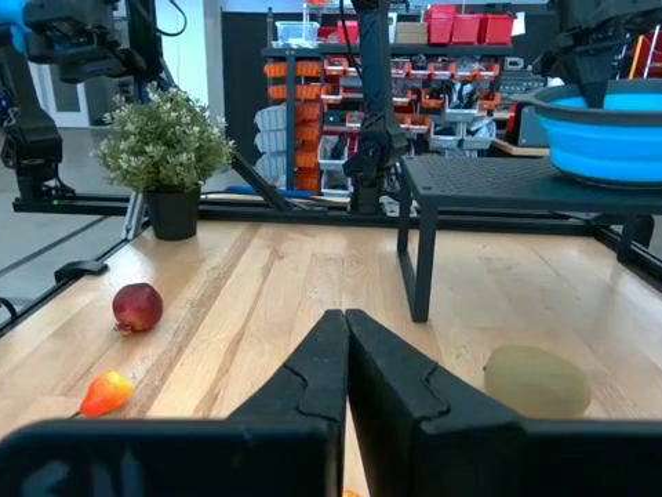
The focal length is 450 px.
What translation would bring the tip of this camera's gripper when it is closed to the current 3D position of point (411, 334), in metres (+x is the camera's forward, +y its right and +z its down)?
(0.335, 0.076, 0.066)

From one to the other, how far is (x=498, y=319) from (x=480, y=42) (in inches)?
84.10

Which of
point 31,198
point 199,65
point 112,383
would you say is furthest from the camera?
point 199,65

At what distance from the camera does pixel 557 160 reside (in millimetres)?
492

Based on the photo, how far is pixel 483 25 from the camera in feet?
7.26

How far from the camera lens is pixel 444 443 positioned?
1.98 inches

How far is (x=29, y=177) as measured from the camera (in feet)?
2.46

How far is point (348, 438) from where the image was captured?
0.31m

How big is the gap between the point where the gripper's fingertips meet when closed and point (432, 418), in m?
0.05

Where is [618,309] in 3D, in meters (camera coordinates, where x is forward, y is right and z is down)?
(0.514, 0.317, 0.068)

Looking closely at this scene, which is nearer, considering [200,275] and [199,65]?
[200,275]

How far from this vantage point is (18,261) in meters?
2.52

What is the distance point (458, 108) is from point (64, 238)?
2.54 metres

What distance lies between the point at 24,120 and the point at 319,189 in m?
1.93

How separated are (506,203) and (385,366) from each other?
37.6cm

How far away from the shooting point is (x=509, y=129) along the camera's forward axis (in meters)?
2.38

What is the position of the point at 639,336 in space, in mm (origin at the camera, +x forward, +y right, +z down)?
(462, 305, 87)

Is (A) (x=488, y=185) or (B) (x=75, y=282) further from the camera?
(B) (x=75, y=282)

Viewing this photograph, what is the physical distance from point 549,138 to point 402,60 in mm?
2001

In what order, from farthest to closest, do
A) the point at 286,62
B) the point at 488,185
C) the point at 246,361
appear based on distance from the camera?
the point at 286,62 > the point at 488,185 > the point at 246,361

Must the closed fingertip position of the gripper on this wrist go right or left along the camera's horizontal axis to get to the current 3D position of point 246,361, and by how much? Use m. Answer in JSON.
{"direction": "left", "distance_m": 0.078}

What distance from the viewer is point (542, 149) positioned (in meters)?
2.21

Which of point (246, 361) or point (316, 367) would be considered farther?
point (246, 361)

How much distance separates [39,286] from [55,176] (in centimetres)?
189.5

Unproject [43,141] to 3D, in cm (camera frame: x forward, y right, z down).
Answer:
(74.0, -50.4, -18.7)

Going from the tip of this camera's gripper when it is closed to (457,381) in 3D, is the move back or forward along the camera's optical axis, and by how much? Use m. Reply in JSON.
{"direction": "back", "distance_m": 0.040}

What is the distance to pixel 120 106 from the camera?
0.59 m
